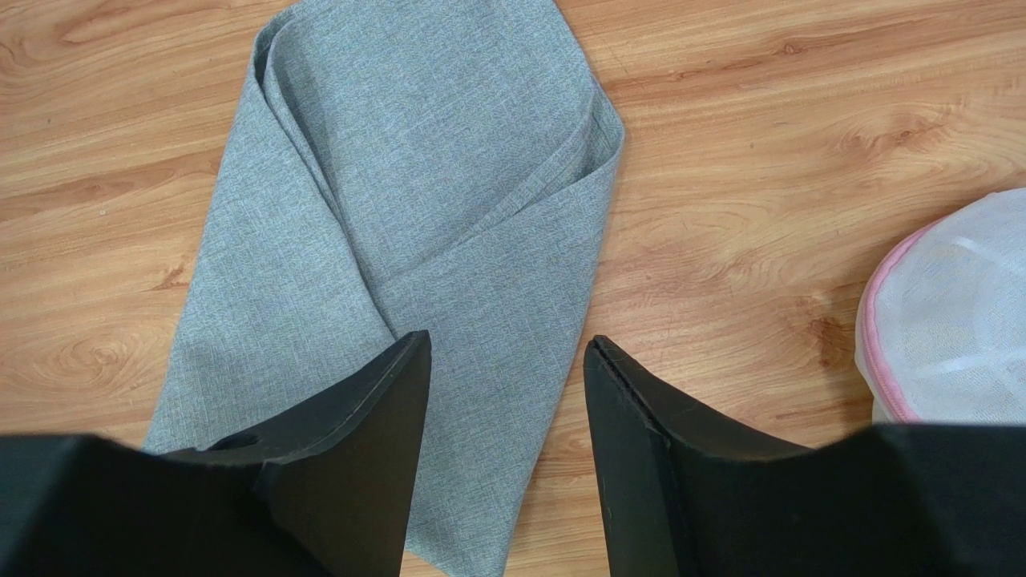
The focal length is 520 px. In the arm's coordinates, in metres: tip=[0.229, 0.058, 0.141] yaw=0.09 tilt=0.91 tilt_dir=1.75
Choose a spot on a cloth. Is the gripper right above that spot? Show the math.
Cloth: pixel (411, 201)
Where the gripper would land: (533, 324)
Gap right in the image ≈ -0.066 m
Gap up in the image ≈ 0.067 m
Image right, in the arm's axes = (cos(yaw), sin(yaw)) = (cos(0.09), sin(0.09)) = (0.996, 0.090)
Image up, in the arm's axes = (-sin(yaw), cos(yaw)) = (-0.090, 0.996)
Move = gap right × image right + gap up × image up = -0.066 × (0.996, 0.090) + 0.067 × (-0.090, 0.996) = (-0.072, 0.061) m
New position = tip + move = (0.229, 0.058) + (-0.072, 0.061) = (0.157, 0.119) m
Distance to move = √((-0.072)² + 0.061²) = 0.094 m
Lined up (within 0.02 m)? 0.094 ≥ 0.02, so no
